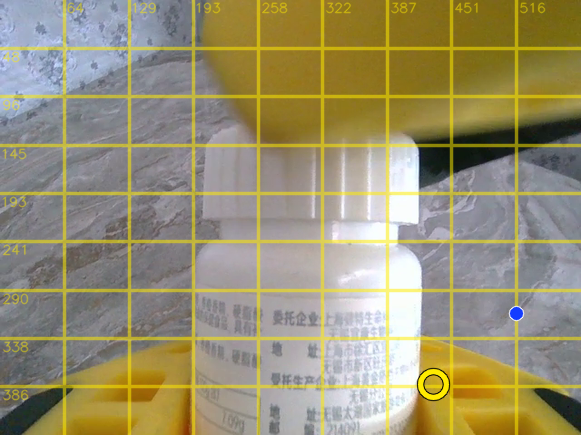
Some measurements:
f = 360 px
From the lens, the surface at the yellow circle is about 0.065 m away.
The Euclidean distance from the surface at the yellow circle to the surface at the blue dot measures 0.334 m.
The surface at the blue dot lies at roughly 0.336 m from the camera.
